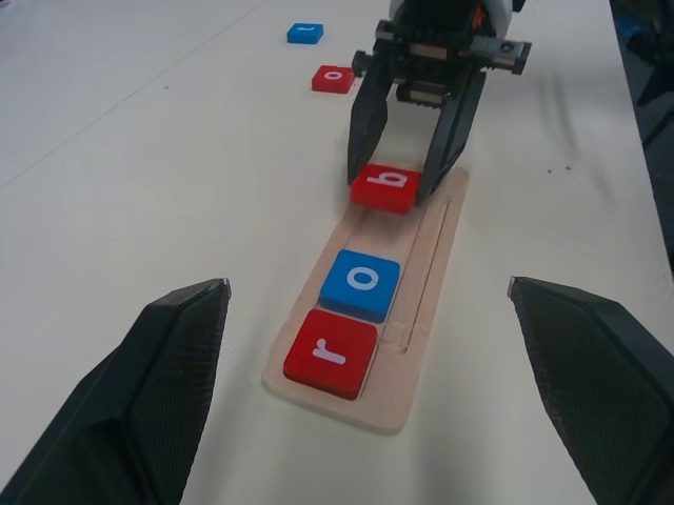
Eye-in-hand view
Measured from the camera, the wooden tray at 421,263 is 20.5 cm away.
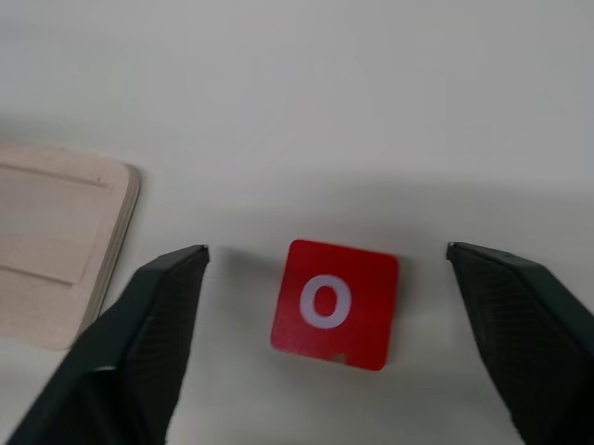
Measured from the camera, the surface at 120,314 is 6.3 cm away.
